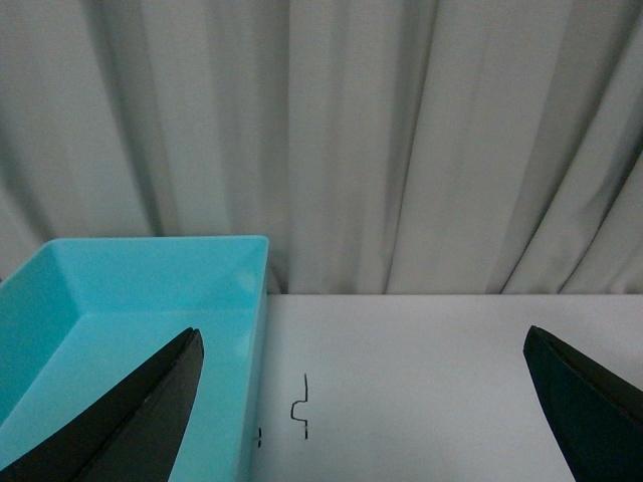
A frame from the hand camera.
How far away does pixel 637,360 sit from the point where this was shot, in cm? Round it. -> Roughly 44 cm.
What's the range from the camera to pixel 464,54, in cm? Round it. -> Roughly 35 cm.
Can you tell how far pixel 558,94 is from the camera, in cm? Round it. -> Roughly 40 cm.
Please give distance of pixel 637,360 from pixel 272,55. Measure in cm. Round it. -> Roughly 50 cm.
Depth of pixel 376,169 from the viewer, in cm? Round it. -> Roughly 43 cm.
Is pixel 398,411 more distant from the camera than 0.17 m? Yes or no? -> Yes.
